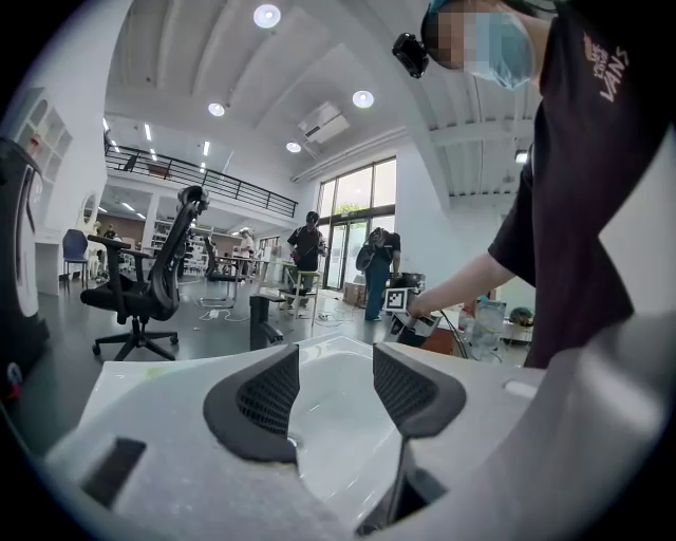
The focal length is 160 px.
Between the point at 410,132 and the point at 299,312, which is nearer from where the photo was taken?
the point at 410,132

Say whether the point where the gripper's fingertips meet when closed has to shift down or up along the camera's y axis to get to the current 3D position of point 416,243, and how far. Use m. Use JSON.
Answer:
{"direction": "up", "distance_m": 0.618}

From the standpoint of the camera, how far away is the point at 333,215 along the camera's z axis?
5.838 metres

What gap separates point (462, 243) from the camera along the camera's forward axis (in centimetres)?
285.8

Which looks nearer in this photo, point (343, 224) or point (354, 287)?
point (354, 287)

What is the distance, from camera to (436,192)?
2.579 m

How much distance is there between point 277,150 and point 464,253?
7.490 metres

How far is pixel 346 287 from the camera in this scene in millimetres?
4017

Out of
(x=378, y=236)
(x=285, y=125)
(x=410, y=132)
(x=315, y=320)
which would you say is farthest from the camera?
(x=285, y=125)

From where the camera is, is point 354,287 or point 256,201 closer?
point 354,287

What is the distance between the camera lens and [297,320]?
6.795 ft

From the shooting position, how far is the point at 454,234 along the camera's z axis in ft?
9.738

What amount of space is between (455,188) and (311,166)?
5.576 meters

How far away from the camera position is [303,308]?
2542 mm

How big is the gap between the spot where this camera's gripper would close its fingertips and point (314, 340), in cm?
44.5

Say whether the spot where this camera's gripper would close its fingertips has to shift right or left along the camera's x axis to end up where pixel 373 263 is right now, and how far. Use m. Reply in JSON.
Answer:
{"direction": "right", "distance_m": 0.556}

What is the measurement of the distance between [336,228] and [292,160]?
3.947m

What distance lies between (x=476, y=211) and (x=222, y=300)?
5.148 m

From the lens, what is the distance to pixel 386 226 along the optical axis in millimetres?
4377

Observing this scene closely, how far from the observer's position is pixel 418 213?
11.522 ft

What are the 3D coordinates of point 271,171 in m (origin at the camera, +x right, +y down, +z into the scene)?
(-2.779, -3.995, 5.768)

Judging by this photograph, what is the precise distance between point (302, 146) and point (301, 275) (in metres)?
5.700

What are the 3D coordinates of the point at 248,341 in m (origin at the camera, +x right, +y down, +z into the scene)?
(-0.810, 0.668, 1.248)

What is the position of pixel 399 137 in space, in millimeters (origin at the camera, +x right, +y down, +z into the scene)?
(1839, -3932, 3869)

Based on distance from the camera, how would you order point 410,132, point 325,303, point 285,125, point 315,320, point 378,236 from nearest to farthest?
point 410,132 < point 315,320 < point 378,236 < point 325,303 < point 285,125

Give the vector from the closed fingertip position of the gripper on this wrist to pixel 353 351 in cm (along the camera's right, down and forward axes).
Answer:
(3.8, 21.3, 36.2)

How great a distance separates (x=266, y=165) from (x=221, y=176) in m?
1.870
